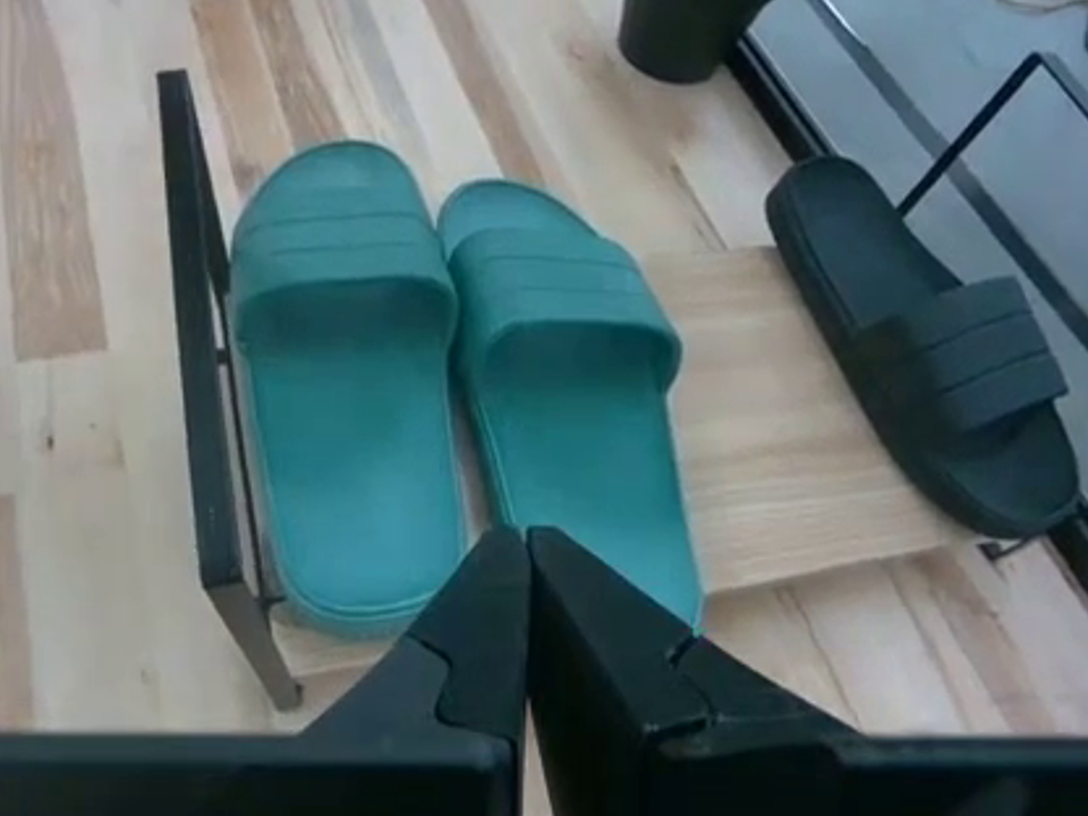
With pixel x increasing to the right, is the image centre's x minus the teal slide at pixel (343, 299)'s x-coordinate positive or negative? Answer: positive
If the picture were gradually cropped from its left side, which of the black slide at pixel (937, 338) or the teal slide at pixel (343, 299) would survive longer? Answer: the black slide
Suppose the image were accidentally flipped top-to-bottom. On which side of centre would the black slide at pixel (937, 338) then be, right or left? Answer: right
